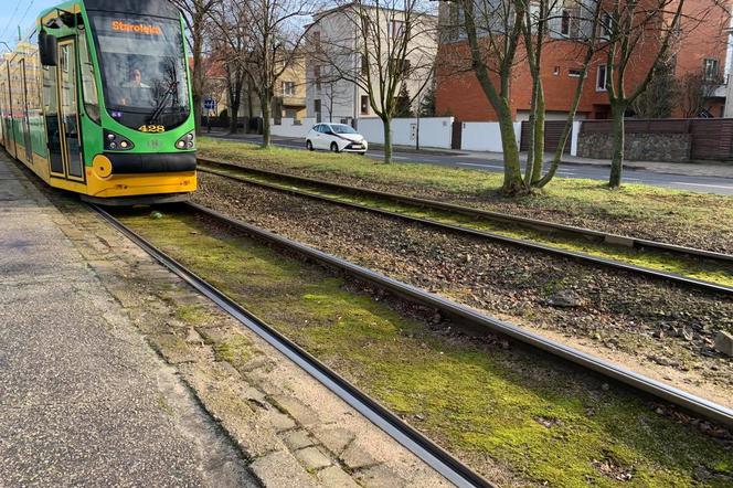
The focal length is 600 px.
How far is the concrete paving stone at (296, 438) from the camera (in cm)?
338.3
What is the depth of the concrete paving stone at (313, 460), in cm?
318.8
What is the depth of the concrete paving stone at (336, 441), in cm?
344.1
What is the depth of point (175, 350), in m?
4.631
